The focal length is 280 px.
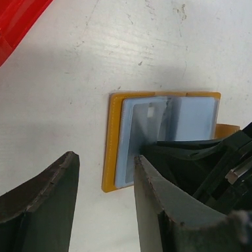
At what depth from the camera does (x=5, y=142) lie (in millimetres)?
224

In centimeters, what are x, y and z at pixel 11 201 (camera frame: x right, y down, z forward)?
(-3.4, 2.2, 8.1)

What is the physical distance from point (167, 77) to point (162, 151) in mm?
87

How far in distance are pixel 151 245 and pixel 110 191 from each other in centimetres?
22.5

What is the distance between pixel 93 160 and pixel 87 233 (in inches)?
3.30

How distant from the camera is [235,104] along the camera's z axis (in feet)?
1.31

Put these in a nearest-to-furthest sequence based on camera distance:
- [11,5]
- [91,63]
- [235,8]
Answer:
[11,5] → [91,63] → [235,8]

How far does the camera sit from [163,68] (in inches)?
11.97

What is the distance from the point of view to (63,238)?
0.11 m

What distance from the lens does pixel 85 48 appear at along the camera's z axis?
0.25 meters

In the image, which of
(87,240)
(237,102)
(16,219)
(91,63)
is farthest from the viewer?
(237,102)

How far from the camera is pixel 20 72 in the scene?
218 mm

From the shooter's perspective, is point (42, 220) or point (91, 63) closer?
point (42, 220)

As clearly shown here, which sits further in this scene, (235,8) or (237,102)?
(237,102)

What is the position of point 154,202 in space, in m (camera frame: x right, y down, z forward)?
(0.008, 0.022, 0.083)

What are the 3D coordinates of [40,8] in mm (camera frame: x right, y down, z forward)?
(-55, -76, 180)

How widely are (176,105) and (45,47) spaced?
15.7 centimetres

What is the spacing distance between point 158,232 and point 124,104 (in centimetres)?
21.5

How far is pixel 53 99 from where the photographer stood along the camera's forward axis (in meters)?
0.24

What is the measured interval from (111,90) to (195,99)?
11.1 cm

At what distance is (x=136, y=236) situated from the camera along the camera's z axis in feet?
1.14

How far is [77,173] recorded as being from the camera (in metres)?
0.14
